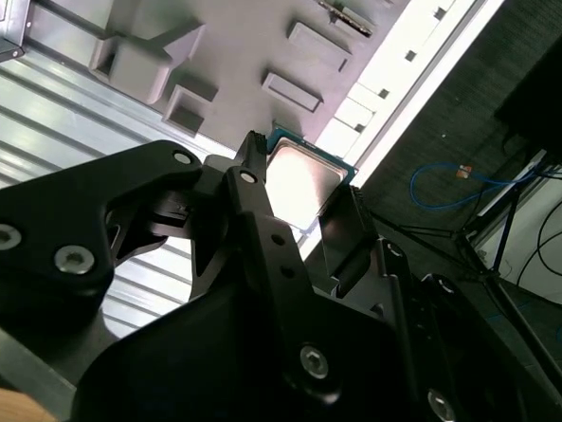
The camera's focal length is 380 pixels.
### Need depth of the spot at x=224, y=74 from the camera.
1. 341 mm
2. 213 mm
1. 341 mm

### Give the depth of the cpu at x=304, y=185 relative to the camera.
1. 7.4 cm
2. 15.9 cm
2. 15.9 cm

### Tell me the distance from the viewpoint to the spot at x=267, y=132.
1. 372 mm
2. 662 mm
1. 372 mm

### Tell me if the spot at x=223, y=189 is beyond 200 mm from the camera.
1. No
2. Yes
1. No

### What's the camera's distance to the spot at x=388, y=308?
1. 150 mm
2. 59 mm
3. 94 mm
3. 94 mm

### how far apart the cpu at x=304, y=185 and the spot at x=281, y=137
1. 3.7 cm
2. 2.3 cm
2. 2.3 cm

